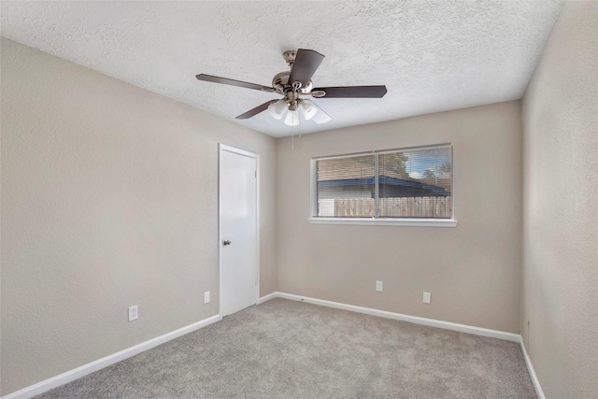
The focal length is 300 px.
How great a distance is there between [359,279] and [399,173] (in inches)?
55.7

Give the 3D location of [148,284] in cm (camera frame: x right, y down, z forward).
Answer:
(-141, 79, 278)

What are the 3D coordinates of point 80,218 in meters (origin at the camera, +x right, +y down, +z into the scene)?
(-1.69, 0.14, 2.31)

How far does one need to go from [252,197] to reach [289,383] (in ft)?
7.91

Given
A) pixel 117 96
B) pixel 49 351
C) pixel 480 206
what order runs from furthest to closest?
pixel 480 206 > pixel 117 96 > pixel 49 351

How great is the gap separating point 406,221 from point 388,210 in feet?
1.02

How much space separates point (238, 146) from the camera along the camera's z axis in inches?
151

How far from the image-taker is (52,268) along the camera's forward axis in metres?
2.15

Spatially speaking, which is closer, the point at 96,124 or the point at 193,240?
the point at 96,124

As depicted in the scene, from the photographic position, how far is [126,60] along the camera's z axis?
2.22m

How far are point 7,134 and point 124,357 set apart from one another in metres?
1.92

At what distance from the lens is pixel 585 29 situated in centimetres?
129

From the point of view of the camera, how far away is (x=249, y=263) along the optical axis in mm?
4035

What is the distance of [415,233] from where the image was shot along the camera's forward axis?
3402 millimetres

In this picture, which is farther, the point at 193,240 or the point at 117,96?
the point at 193,240

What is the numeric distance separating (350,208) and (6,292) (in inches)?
131

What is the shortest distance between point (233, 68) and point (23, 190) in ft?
5.49

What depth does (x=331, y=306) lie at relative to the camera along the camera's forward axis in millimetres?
3941

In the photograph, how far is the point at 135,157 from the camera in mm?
2701

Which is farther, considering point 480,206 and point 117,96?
point 480,206

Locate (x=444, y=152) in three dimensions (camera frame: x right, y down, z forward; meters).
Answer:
(1.63, -0.52, 3.35)

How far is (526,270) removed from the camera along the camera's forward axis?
8.52ft

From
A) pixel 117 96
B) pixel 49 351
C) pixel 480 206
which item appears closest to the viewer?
pixel 49 351
